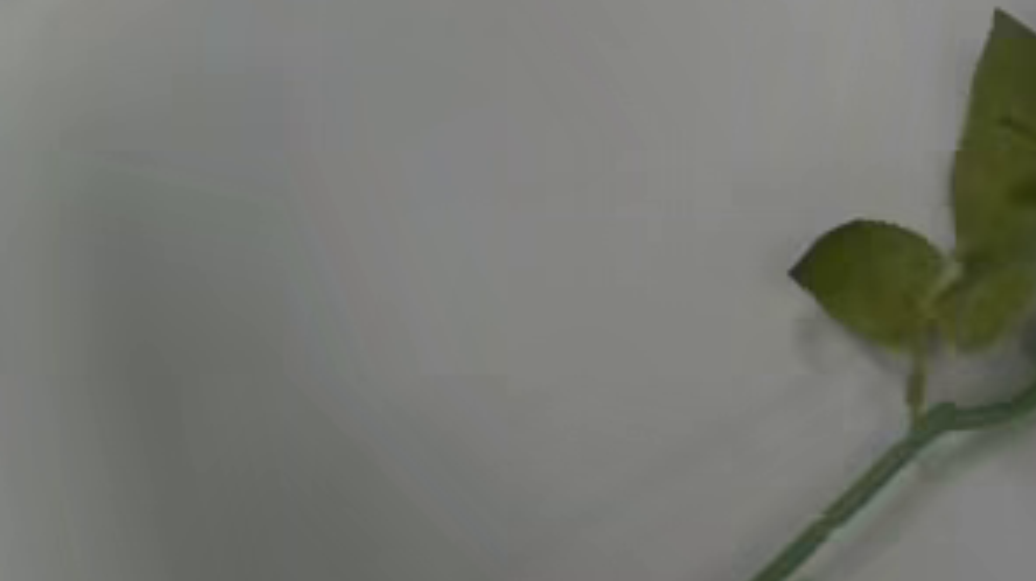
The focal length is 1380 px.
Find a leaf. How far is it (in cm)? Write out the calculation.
Location: (869, 278)
Endpoints: (812, 247), (931, 306)
Size in the image = sqrt((931 - 812)^2 + (306 - 247)^2) = 133 px
Real size: about 3.6 cm
Distance from the camera = focal length * real size / size in the image = 1380 * 3.6 / 133 = 37.4 cm
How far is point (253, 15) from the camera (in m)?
0.589
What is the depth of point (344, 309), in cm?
48.0
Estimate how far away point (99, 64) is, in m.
0.627
